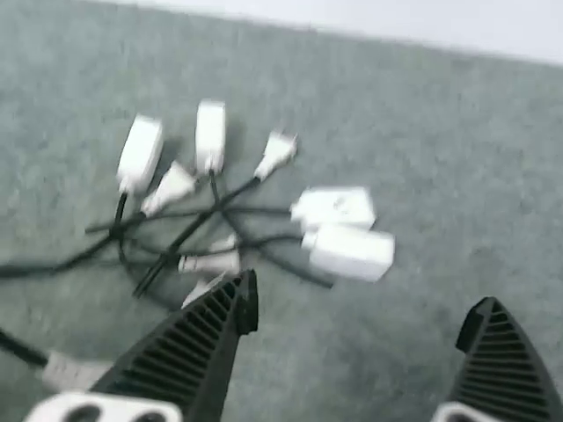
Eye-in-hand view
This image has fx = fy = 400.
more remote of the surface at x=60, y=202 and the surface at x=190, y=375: The surface at x=60, y=202.
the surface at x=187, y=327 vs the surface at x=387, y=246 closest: The surface at x=187, y=327.
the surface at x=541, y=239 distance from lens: 11.3 inches.
